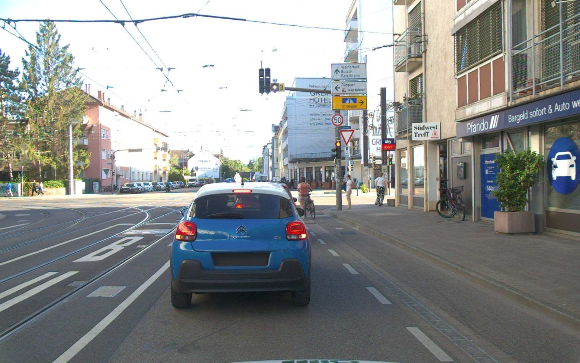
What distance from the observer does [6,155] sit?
57859 millimetres

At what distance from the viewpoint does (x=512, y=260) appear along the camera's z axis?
26.7 feet

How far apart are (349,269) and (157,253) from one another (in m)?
4.16

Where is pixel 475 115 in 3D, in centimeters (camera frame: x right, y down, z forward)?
(503, -168, 1353)

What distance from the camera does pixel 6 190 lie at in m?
56.0

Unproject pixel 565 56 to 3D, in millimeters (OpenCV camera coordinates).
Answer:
(5303, -2287, 9562)

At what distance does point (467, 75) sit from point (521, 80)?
2.67 metres

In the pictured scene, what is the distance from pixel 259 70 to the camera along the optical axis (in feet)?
75.1

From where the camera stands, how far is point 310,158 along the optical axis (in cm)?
6850

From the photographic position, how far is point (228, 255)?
552cm

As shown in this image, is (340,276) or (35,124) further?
(35,124)

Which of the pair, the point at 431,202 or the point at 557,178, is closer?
the point at 557,178

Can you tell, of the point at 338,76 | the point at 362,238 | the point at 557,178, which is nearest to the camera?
the point at 557,178

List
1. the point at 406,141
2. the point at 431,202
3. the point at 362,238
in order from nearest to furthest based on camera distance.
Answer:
1. the point at 362,238
2. the point at 431,202
3. the point at 406,141

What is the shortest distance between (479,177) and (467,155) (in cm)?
120

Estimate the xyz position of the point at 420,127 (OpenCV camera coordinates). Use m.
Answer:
(4.57, -1.78, 17.82)

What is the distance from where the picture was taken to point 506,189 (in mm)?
11543

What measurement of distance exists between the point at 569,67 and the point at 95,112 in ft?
223

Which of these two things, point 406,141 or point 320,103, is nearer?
point 406,141

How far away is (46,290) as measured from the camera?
6854mm

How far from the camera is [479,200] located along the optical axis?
48.4ft

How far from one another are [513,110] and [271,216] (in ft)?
28.1

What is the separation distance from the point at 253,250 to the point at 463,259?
4.55m
